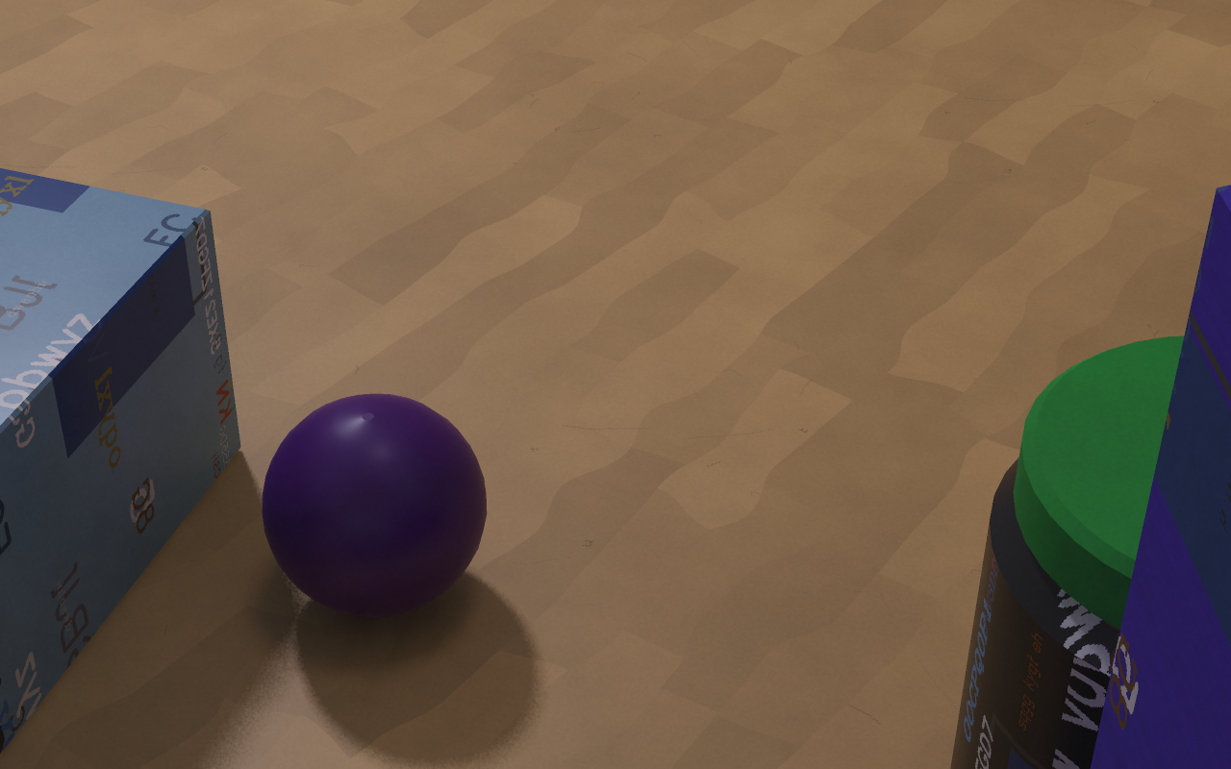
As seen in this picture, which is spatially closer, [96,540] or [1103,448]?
[1103,448]

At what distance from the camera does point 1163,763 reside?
222mm

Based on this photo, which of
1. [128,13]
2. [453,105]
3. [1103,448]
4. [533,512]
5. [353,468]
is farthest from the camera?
[128,13]

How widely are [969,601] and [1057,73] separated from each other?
0.26m

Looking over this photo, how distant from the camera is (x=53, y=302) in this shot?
42.8cm

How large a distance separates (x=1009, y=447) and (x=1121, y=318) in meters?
0.07

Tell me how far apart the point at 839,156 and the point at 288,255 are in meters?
0.17

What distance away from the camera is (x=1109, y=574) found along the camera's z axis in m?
0.32

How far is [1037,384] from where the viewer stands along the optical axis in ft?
1.72

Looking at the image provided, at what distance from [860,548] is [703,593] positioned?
0.04 meters

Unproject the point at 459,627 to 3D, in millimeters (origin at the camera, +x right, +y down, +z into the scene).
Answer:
(-34, 54, 451)

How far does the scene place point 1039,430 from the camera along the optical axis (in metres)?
0.35

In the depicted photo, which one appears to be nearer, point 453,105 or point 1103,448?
point 1103,448

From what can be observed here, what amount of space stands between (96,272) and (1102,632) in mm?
227

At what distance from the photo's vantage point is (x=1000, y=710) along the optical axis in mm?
356

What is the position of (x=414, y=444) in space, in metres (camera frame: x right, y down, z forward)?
(-0.042, 0.013, 0.429)

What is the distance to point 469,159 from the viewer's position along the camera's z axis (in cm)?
61.1

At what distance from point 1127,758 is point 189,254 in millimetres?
276

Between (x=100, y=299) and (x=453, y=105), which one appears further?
(x=453, y=105)

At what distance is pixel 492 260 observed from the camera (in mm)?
568

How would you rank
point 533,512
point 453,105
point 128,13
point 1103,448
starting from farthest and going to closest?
point 128,13
point 453,105
point 533,512
point 1103,448

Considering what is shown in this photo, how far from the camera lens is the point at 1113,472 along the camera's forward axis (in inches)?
13.27

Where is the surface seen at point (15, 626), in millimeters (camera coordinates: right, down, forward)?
(-122, 49, 414)
